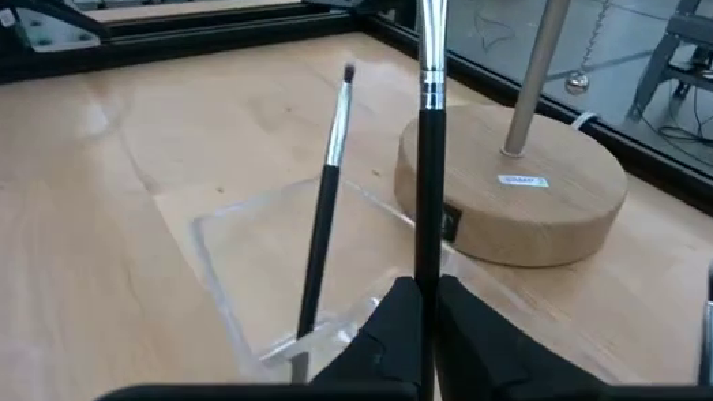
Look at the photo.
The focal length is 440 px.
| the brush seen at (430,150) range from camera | 10 cm |
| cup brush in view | No |
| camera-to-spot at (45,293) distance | 21 cm |
